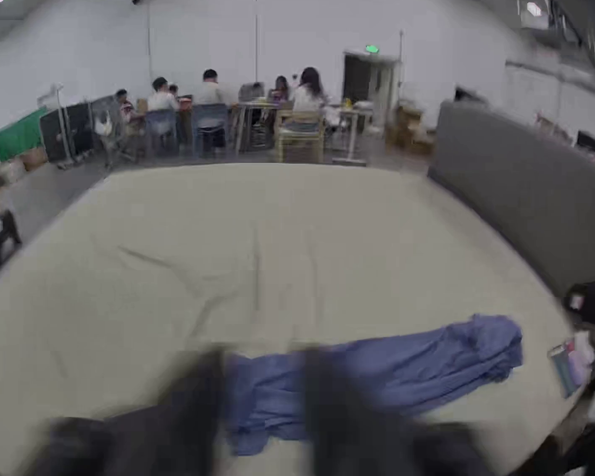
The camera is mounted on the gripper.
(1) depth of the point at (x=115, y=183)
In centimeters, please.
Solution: 109.7 cm
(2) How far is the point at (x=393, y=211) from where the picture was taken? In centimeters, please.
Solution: 99.9 cm
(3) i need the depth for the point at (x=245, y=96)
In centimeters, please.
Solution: 379.8 cm
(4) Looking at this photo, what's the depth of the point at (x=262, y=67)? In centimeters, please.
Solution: 460.5 cm
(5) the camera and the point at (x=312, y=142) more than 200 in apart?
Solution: No
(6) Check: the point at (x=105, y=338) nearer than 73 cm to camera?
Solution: Yes
